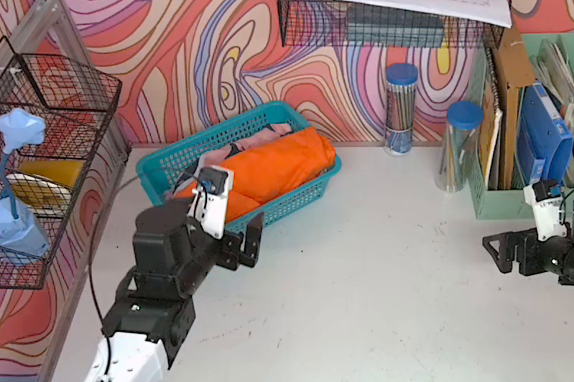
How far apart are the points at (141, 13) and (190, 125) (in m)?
0.286
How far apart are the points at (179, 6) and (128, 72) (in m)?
0.213
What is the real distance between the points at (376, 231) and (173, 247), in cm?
54.6
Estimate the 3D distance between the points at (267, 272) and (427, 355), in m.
0.358
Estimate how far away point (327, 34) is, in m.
1.048
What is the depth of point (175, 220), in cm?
59.7
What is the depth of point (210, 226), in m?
0.699
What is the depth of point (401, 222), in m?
1.087
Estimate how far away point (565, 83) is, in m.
0.969
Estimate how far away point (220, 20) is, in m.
1.030
